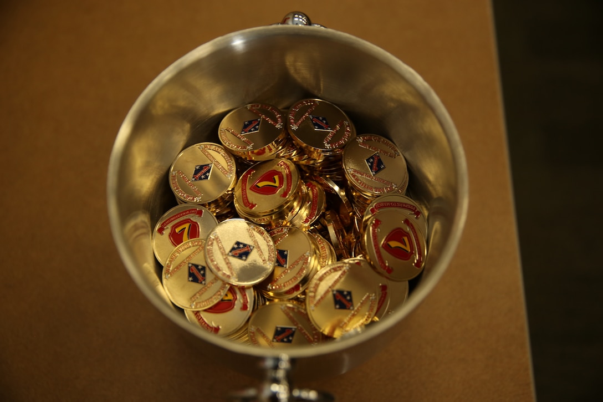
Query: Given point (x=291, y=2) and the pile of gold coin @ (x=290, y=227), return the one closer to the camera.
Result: The pile of gold coin @ (x=290, y=227), I think.
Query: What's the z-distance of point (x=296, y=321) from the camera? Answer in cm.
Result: Point (x=296, y=321) sits about 36.9 centimetres away.
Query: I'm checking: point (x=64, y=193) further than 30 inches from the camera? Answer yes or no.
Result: no
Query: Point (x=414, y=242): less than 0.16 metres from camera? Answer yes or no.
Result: no
